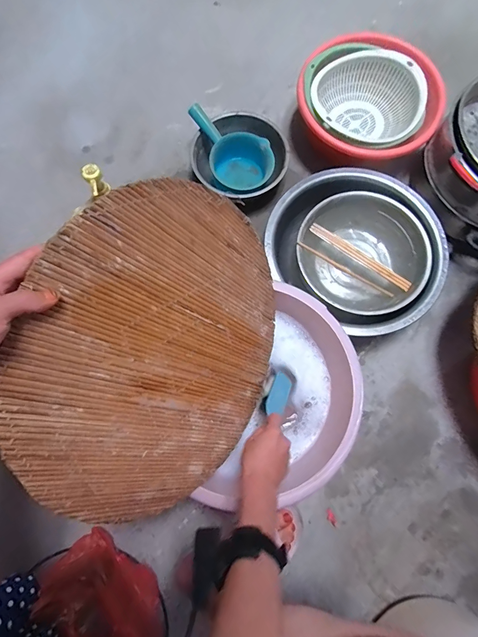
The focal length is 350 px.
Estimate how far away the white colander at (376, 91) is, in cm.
80.4
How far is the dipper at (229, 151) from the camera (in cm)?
79.1
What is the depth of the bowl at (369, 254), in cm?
74.1
